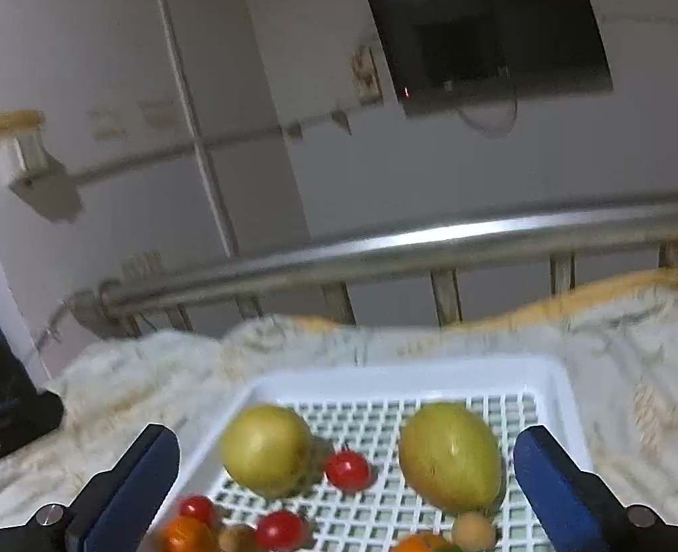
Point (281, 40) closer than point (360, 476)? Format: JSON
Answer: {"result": false}
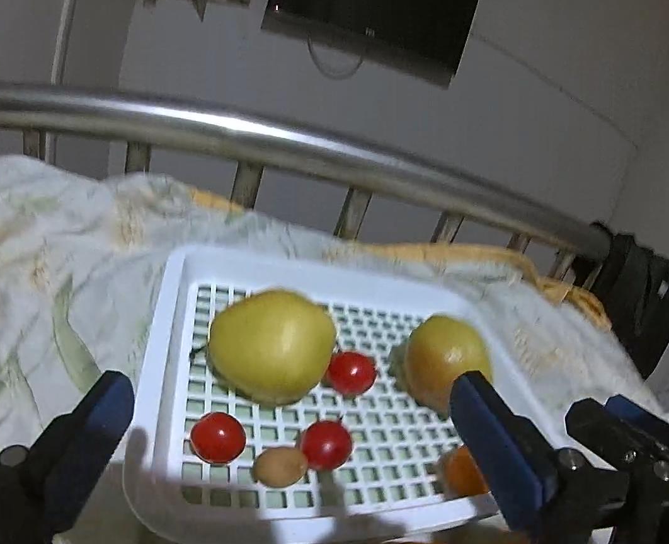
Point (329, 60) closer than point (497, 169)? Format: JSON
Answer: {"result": true}
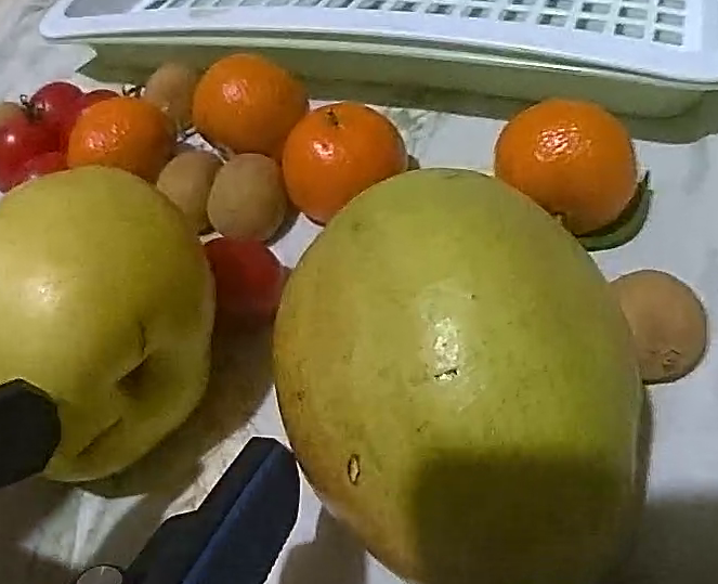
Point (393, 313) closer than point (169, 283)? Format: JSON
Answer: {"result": true}
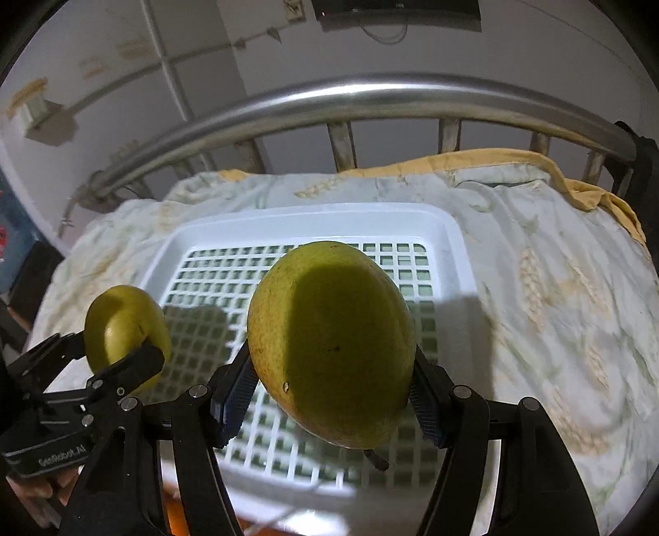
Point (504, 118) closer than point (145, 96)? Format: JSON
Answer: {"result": true}
